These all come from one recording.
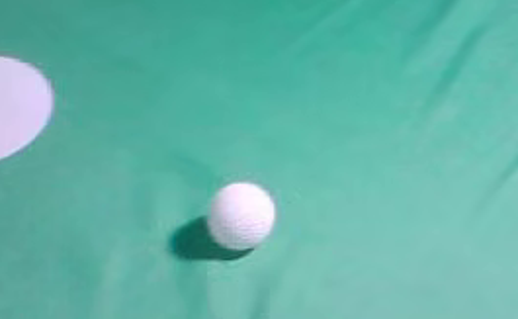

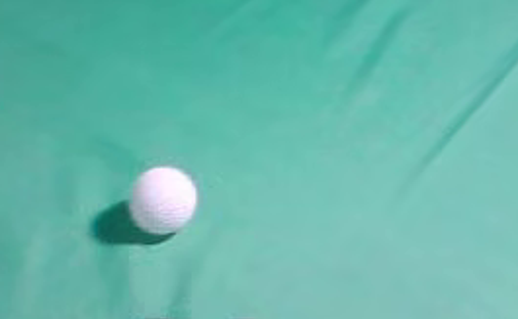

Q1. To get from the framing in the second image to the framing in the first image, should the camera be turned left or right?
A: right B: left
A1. B

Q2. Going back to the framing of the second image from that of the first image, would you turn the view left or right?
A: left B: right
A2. B

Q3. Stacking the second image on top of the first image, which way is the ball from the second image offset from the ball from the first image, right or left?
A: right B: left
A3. B

